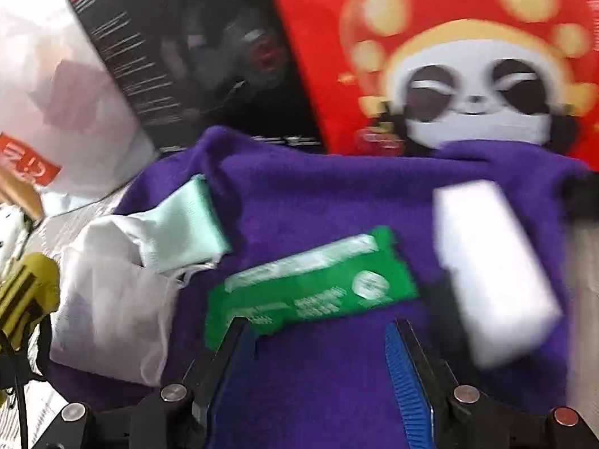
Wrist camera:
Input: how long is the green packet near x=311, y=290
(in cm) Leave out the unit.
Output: 12.7
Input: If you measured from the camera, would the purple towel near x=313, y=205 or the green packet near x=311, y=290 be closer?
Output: green packet
